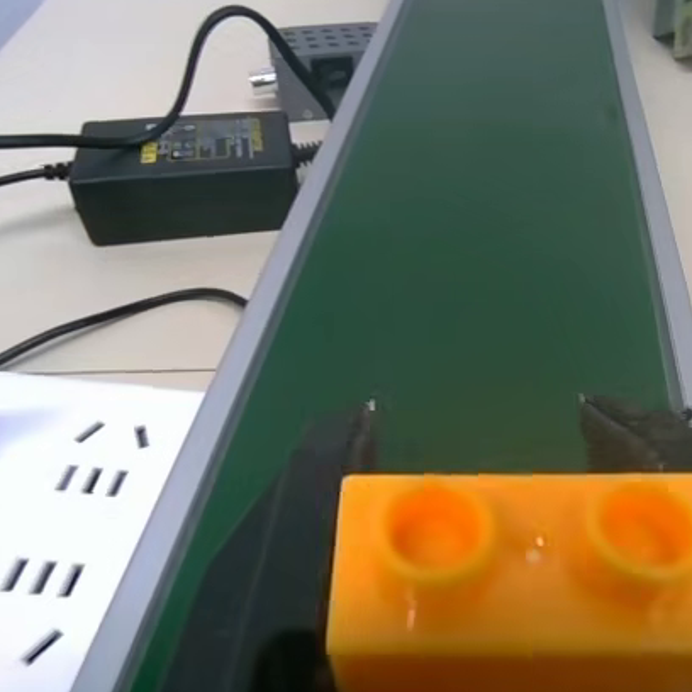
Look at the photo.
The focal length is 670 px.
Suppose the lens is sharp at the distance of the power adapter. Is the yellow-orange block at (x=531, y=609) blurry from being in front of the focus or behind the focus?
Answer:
in front of the focus
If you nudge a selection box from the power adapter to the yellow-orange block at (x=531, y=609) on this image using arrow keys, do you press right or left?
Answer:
right
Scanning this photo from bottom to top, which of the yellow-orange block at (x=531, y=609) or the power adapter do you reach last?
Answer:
the power adapter
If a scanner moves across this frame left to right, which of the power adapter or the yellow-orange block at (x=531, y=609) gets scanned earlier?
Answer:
the power adapter
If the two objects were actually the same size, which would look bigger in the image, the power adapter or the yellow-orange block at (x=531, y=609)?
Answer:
the yellow-orange block
